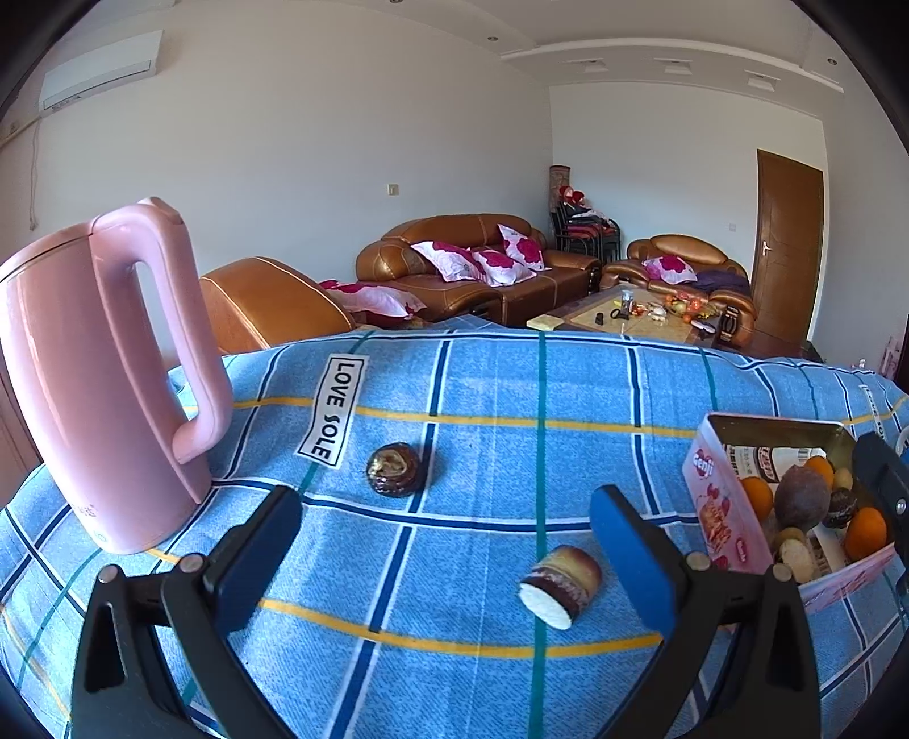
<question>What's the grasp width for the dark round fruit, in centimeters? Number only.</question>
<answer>3.4</answer>
